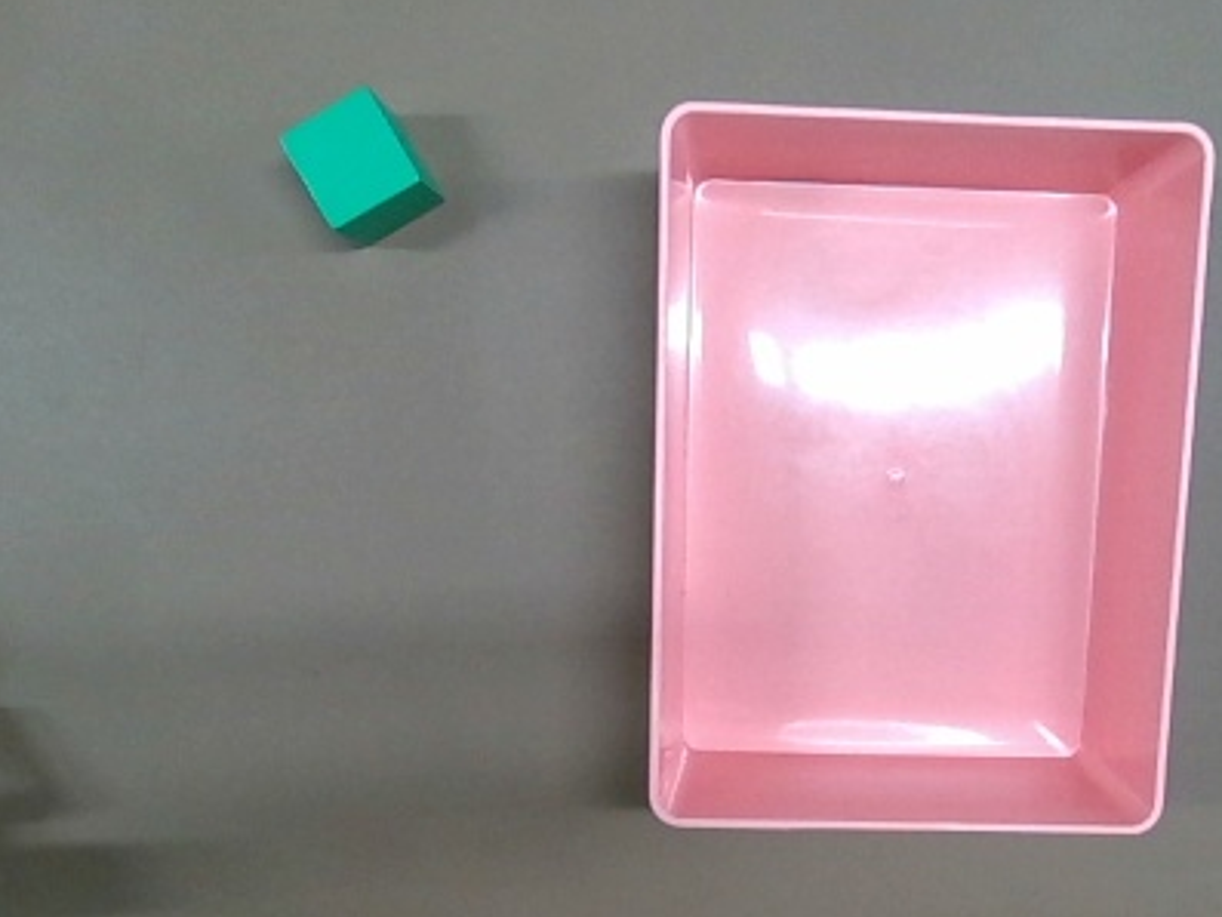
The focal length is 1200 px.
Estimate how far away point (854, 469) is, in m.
0.630
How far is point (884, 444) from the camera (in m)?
0.628
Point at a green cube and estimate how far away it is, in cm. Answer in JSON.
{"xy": [349, 152], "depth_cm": 55.1}
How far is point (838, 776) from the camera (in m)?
0.616
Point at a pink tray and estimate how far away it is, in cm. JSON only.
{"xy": [931, 315], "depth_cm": 61.8}
